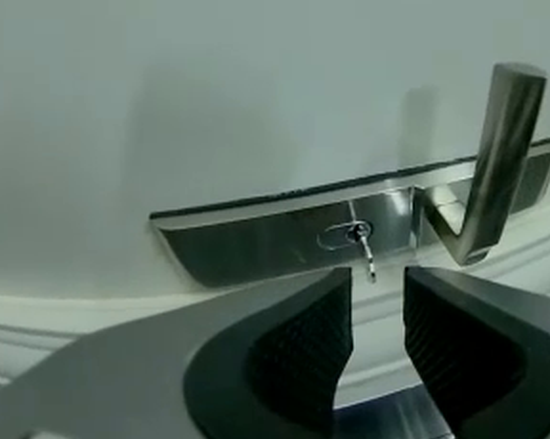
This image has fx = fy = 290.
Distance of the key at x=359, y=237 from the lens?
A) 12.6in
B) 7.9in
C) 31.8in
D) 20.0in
B
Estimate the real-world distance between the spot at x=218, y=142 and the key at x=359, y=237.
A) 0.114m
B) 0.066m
A
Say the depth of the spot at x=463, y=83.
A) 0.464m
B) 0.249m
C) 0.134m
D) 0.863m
C
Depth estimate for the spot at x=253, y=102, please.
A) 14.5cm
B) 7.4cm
A
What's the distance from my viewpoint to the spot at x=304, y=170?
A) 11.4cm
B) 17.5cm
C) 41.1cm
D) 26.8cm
B
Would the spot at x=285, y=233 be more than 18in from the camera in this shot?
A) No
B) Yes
A
